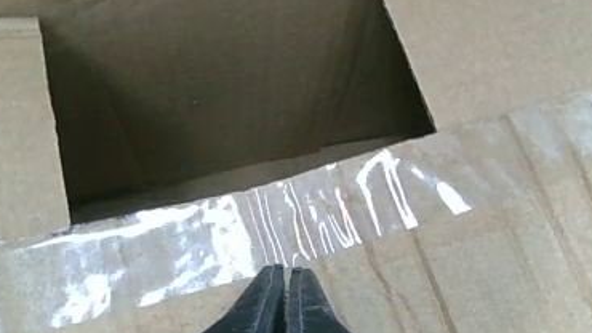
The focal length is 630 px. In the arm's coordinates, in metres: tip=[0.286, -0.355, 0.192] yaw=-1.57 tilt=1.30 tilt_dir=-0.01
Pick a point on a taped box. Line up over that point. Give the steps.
Taped box: pixel (466, 132)
Where the gripper would land: (286, 283)
Offset right in the picture: about 0.047 m
Offset up in the picture: about 0.042 m
Picture right, in the arm's axes = (cos(yaw), sin(yaw)) = (cos(-1.57), sin(-1.57)) = (0.001, -1.000)
Picture up, in the arm's axes = (-sin(yaw), cos(yaw)) = (1.000, 0.001)
Move = offset right * picture right + offset up * picture up = 0.047 * (0.001, -1.000) + 0.042 * (1.000, 0.001) = (0.042, -0.047) m
Goal = tip + move = (0.286, -0.355) + (0.042, -0.047) = (0.328, -0.402) m
Length of the move = sqrt(0.042^2 + (-0.047)^2) = 0.063 m
Lined up before the move (within 0.02 m)? 0.063 >= 0.02, so no
